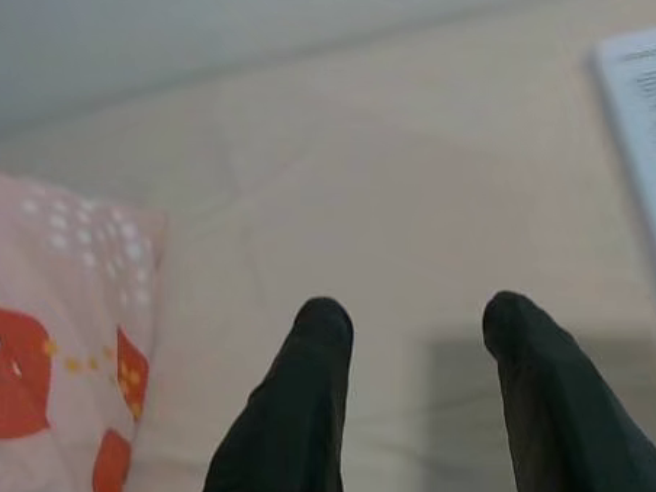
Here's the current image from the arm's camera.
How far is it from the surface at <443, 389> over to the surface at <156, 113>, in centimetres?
About 58.5 centimetres
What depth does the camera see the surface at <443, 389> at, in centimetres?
About 37.5 centimetres
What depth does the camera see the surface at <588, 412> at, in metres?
About 0.069 metres
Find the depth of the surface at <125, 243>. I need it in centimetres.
About 52.0 centimetres
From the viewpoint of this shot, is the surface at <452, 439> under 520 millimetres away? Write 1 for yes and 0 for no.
1
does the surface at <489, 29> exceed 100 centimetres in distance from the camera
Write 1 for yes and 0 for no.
0
